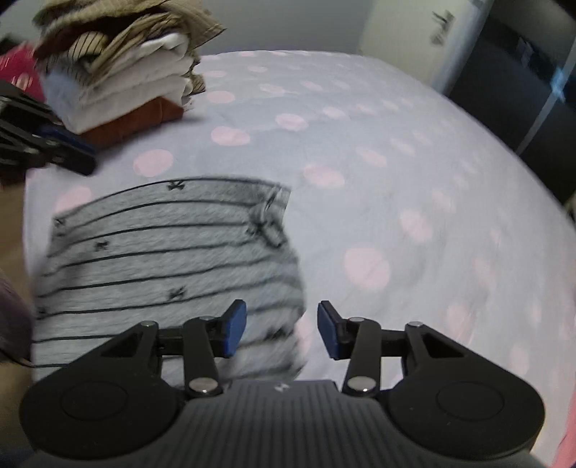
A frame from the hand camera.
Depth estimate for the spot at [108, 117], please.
34.5 cm

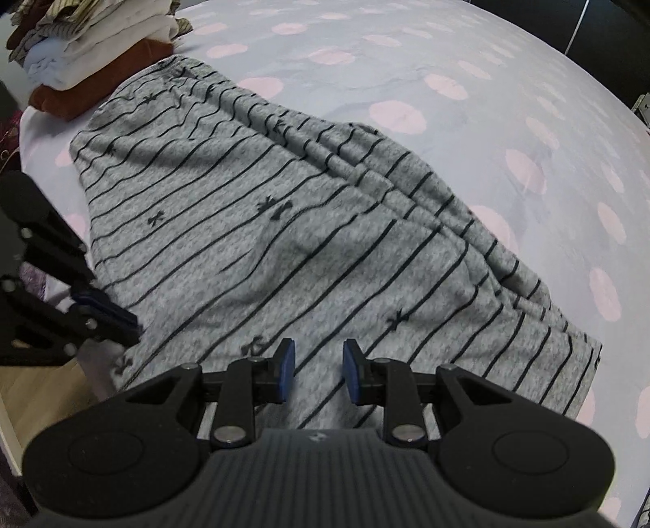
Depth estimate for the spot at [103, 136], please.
25.2 cm

